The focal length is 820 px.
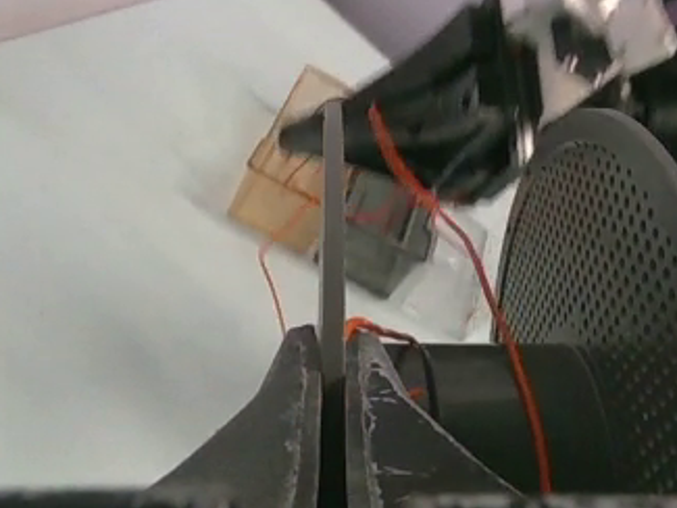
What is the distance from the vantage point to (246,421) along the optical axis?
0.325 ft

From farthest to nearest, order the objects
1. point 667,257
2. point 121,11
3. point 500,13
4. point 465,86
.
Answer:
1. point 121,11
2. point 465,86
3. point 500,13
4. point 667,257

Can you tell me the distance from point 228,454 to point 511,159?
11.81 inches

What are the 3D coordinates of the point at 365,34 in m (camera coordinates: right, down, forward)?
(0.034, -0.275, 1.017)

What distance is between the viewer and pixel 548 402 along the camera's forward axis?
0.600 feet

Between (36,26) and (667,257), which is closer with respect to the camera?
(667,257)

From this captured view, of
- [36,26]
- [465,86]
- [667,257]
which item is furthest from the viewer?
[36,26]

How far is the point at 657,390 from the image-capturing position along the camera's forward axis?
5.89 inches

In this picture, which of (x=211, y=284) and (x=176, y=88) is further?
(x=176, y=88)

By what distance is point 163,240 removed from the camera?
2.092 ft

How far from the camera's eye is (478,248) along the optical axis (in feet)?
2.559

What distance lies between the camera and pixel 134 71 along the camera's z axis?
0.738 m

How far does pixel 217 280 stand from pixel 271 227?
7.1 cm

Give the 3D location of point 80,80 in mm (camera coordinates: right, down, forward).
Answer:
(-223, -150, 702)

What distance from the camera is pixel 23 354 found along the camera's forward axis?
1.741 feet

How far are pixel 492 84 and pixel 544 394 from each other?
18.6 cm

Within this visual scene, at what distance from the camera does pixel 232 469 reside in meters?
0.084

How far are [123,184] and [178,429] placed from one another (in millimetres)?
215

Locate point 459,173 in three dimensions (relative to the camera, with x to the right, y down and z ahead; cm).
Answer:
(5.8, -3.9, 39.1)

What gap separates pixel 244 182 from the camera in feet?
2.139

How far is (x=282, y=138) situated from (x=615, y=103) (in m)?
0.160

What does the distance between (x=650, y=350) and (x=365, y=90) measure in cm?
25.6
